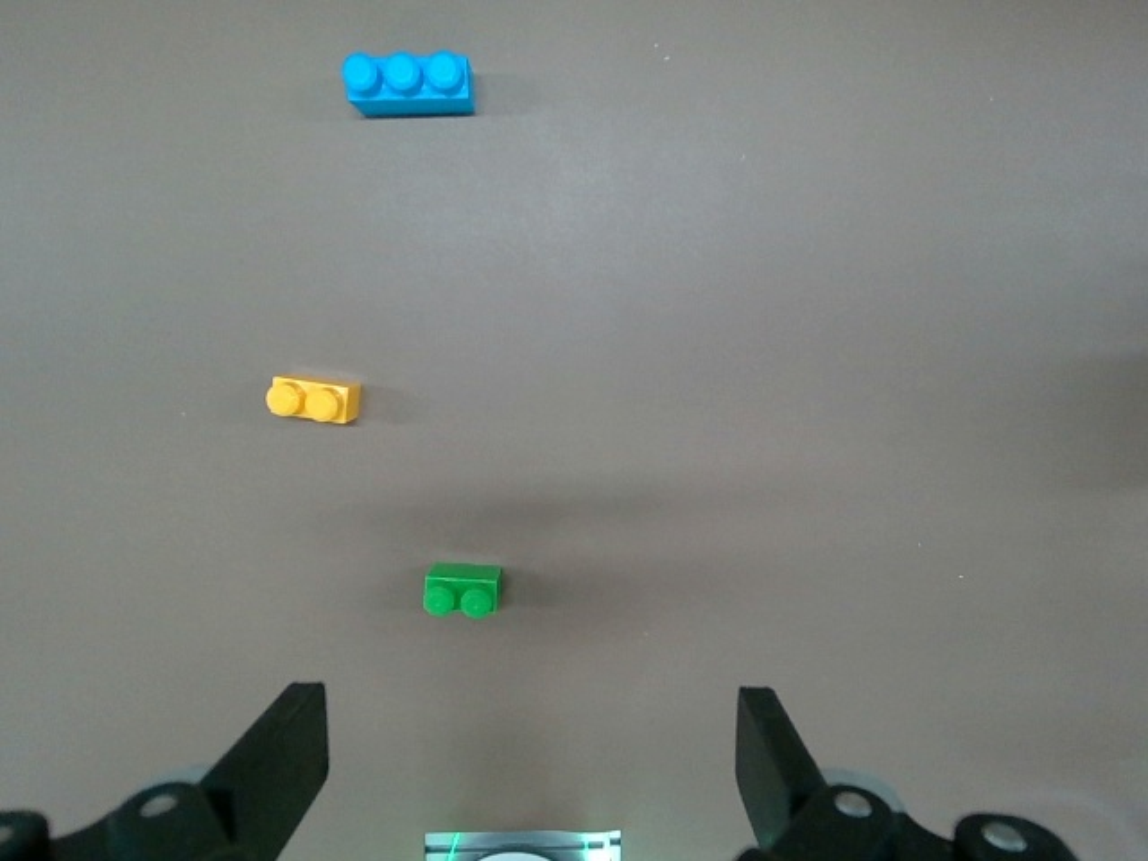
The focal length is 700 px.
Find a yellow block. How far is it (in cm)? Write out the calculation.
Location: (313, 399)
Endpoints: (268, 394), (357, 404)
Apparent size = √((357 - 268)² + (404 - 394)²) = 90 px
Actual size ≈ 7.0 cm
Distance from the camera = focal length × actual size / apparent size = 700 × 7.0 / 90 = 54.4 cm
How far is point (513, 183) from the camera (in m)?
0.585
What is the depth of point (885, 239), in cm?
59.9
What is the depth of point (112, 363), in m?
0.604
